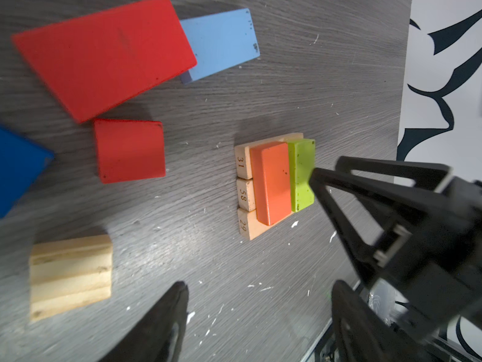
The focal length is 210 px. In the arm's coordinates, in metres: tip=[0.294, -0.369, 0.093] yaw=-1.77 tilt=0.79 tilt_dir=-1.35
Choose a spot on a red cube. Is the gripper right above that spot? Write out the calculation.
Red cube: at (130, 141)
Going straight down, the gripper lands at: (184, 237)
Gap right in the picture ≈ -0.031 m
Gap up in the picture ≈ 0.065 m
Picture right, in the arm's axes = (cos(yaw), sin(yaw)) = (cos(-1.77), sin(-1.77)) = (-0.198, -0.980)
Picture up, in the arm's axes = (-sin(yaw), cos(yaw)) = (0.980, -0.198)
Move = gap right × picture right + gap up × picture up = -0.031 × (-0.198, -0.980) + 0.065 × (0.980, -0.198) = (0.070, 0.018) m
New position = tip + move = (0.294, -0.369) + (0.070, 0.018) = (0.364, -0.351) m
Distance to move = √(0.070² + 0.018²) = 0.072 m
Lined up (within 0.02 m)? 0.072 ≥ 0.02, so no
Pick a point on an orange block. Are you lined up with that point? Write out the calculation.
Orange block: at (269, 155)
Going straight down, the gripper lands at: (184, 237)
Gap right in the picture ≈ 0.057 m
Gap up in the picture ≈ 0.054 m
Picture right, in the arm's axes = (cos(yaw), sin(yaw)) = (cos(-1.77), sin(-1.77)) = (-0.198, -0.980)
Picture up, in the arm's axes = (-sin(yaw), cos(yaw)) = (0.980, -0.198)
Move = gap right × picture right + gap up × picture up = 0.057 × (-0.198, -0.980) + 0.054 × (0.980, -0.198) = (0.042, -0.067) m
New position = tip + move = (0.294, -0.369) + (0.042, -0.067) = (0.336, -0.436) m
Distance to move = √(0.042² + (-0.067)²) = 0.079 m
Lined up (within 0.02 m)? 0.079 ≥ 0.02, so no
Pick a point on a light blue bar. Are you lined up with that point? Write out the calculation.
Light blue bar: at (220, 35)
Going straight down, the gripper lands at: (184, 237)
Gap right in the picture ≈ 0.024 m
Gap up in the picture ≈ 0.126 m
Picture right, in the arm's axes = (cos(yaw), sin(yaw)) = (cos(-1.77), sin(-1.77)) = (-0.198, -0.980)
Picture up, in the arm's axes = (-sin(yaw), cos(yaw)) = (0.980, -0.198)
Move = gap right × picture right + gap up × picture up = 0.024 × (-0.198, -0.980) + 0.126 × (0.980, -0.198) = (0.119, -0.048) m
New position = tip + move = (0.294, -0.369) + (0.119, -0.048) = (0.413, -0.417) m
Distance to move = √(0.119² + (-0.048)²) = 0.128 m
Lined up (within 0.02 m)? 0.128 ≥ 0.02, so no
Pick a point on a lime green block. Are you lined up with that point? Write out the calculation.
Lime green block: at (302, 147)
Going straight down, the gripper lands at: (184, 237)
Gap right in the picture ≈ 0.095 m
Gap up in the picture ≈ 0.058 m
Picture right, in the arm's axes = (cos(yaw), sin(yaw)) = (cos(-1.77), sin(-1.77)) = (-0.198, -0.980)
Picture up, in the arm's axes = (-sin(yaw), cos(yaw)) = (0.980, -0.198)
Move = gap right × picture right + gap up × picture up = 0.095 × (-0.198, -0.980) + 0.058 × (0.980, -0.198) = (0.038, -0.105) m
New position = tip + move = (0.294, -0.369) + (0.038, -0.105) = (0.332, -0.474) m
Distance to move = √(0.038² + (-0.105)²) = 0.112 m
Lined up (within 0.02 m)? 0.112 ≥ 0.02, so no
